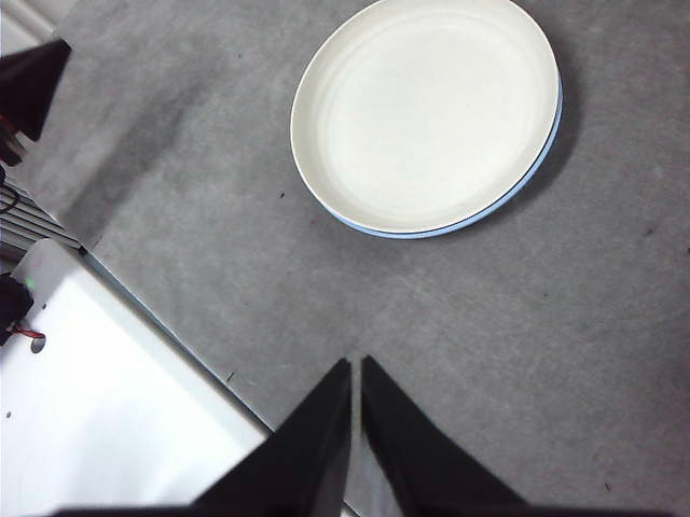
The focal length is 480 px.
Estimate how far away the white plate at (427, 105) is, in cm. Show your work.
Real size ≈ 20.4 cm
Edge pixels: (292, 118), (557, 118)
Size in the image = 557 - 292 = 265 px
Distance from the camera = focal length × real size / size in the image = 480 × 20.4 / 265 = 37.0 cm
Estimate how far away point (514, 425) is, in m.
0.299
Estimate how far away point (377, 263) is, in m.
0.371
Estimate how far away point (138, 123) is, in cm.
53.0
